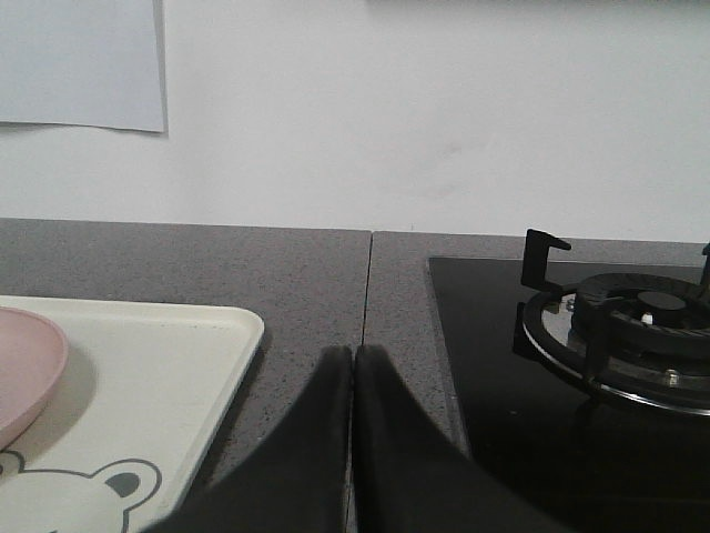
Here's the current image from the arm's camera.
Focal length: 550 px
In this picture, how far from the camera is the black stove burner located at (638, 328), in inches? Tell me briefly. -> The camera is 14.0 in from the black stove burner located at (638, 328).
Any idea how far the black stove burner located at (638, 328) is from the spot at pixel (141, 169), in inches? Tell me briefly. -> Best guess: 21.9 in.
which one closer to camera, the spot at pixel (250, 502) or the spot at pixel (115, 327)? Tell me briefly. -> Pretty sure it's the spot at pixel (250, 502).
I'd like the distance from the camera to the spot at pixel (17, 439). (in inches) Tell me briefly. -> Depth: 11.2 in.
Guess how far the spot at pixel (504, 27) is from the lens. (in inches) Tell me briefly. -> 23.5 in.
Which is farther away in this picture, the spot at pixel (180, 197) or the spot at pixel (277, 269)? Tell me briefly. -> It's the spot at pixel (180, 197).
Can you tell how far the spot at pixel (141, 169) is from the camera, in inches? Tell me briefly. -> Roughly 26.0 in from the viewpoint.
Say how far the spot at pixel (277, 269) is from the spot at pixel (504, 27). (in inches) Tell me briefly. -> About 14.1 in.
